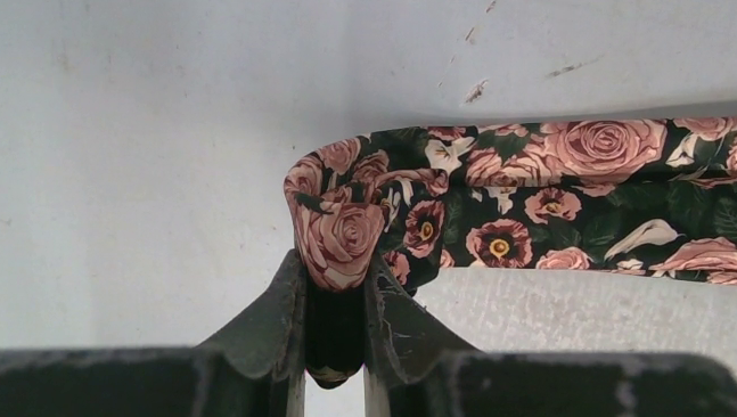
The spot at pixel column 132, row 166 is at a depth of 216 mm.
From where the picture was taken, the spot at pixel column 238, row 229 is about 215 mm away.
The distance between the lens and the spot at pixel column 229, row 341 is 80 mm.
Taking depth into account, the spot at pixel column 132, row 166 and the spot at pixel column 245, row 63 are 73 mm apart.
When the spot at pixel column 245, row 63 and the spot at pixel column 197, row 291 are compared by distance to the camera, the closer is the spot at pixel column 245, row 63.
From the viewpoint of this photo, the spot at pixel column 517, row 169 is 180 mm away.
